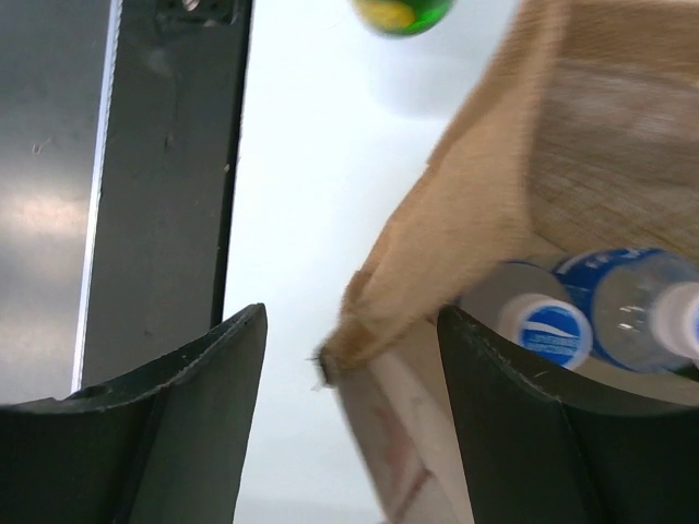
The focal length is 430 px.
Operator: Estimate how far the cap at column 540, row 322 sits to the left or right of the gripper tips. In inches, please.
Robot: Something like 2.9 inches to the right.
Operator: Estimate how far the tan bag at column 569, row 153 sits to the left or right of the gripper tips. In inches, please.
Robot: Something like 4.7 inches to the right.
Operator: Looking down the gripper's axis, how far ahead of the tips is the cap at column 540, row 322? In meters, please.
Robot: Estimated 0.005 meters.
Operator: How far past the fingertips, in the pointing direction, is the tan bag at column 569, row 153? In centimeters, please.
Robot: Around 11.3 centimeters forward.
